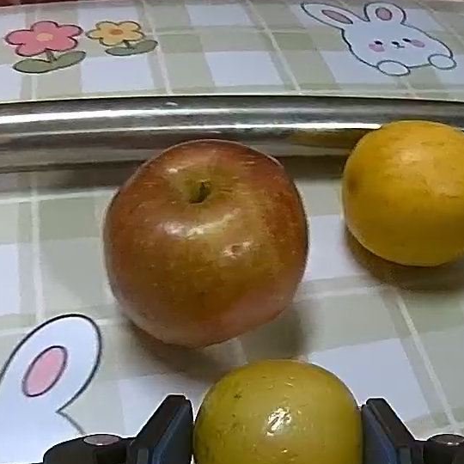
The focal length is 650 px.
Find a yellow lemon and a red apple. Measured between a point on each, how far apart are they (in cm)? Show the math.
Yellow lemon: at (420, 187), depth ≈ 21.9 cm
Red apple: at (205, 234), depth ≈ 17.7 cm
Difference in the image plane ≈ 7.2 cm
Depth difference = 21.9 - 17.7 = 4.2 cm
Straight-line distance = √(difference in the image plane² + depth difference²) = √(7.2² + 4.2²) = 8.3 cm
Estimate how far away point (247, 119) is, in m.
0.255
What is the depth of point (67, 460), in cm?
9.5
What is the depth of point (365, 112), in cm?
26.5
